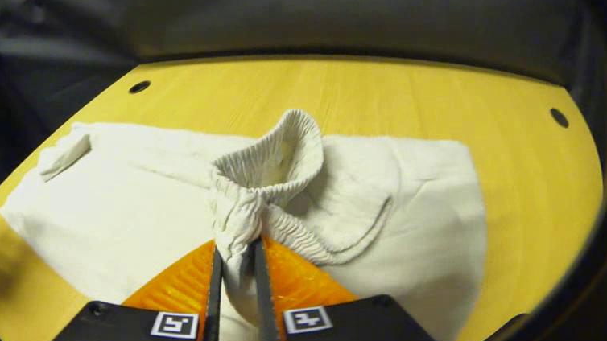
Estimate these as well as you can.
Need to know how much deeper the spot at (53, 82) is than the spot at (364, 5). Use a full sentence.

Depth-wise, the spot at (53, 82) exceeds the spot at (364, 5) by 127 mm.

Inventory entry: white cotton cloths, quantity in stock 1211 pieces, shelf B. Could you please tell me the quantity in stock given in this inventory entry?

1211 pieces

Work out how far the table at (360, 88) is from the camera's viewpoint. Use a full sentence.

The estimated depth of the table at (360, 88) from the camera is 425 mm.

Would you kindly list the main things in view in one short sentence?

A gripper with orange fingers holds a white knitted item over a white cloth on a yellow wooden surface, with a dark backdrop behind.

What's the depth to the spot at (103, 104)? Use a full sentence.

The camera sees the spot at (103, 104) at a depth of 472 mm.

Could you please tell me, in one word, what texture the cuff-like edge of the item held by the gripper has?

Ribbed

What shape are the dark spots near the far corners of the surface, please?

Round or oval

